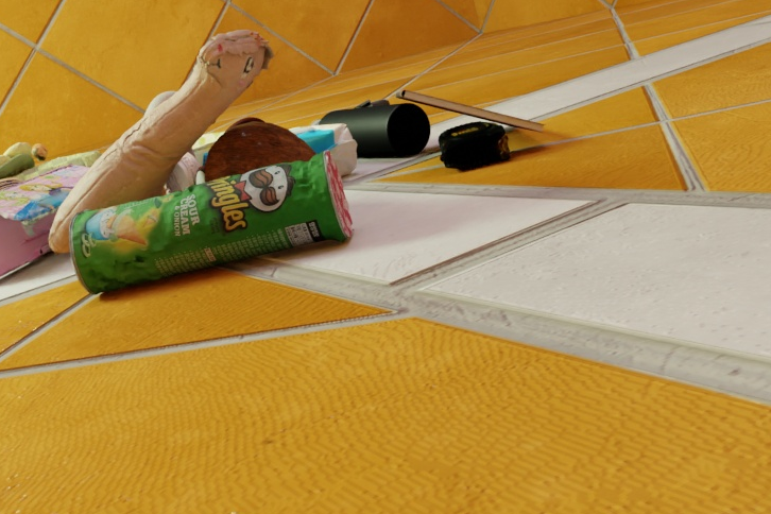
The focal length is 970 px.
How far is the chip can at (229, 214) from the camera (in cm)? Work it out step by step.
Edge pixels: (72, 260), (346, 196)
Real size parallel to the image plane ≈ 22.8 cm
Size in pixels = √((346 - 72)² + (260 - 196)²) = 281 px
Distance = focal length · real size / size in pixels = 970 · 22.8 / 281 = 78.7 cm
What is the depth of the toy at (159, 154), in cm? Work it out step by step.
Edge pixels: (260, 36), (57, 254)
Real size parallel to the image plane ≈ 26.9 cm
Size in pixels = √((260 - 57)² + (254 - 36)²) = 298 px
Distance = focal length · real size / size in pixels = 970 · 26.9 / 298 = 87.6 cm
